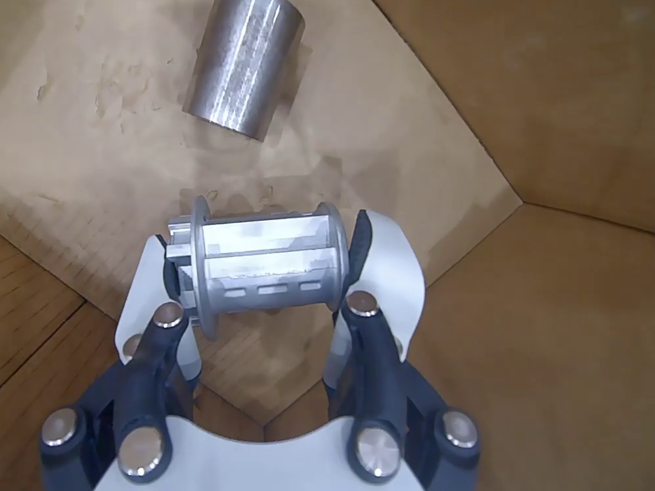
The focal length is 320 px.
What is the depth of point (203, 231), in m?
0.11
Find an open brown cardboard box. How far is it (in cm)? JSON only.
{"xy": [587, 69], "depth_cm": 8.7}
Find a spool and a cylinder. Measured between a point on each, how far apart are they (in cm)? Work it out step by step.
Spool: at (257, 277), depth ≈ 10.7 cm
Cylinder: at (244, 62), depth ≈ 12.6 cm
Gap in the image plane ≈ 8.3 cm
Depth gap = 12.6 - 10.7 = 1.9 cm
Total distance = √(gap in the image plane² + depth gap²) = √(8.3² + 1.9²) = 8.5 cm
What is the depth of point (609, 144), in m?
0.10
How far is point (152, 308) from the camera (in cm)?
9.5
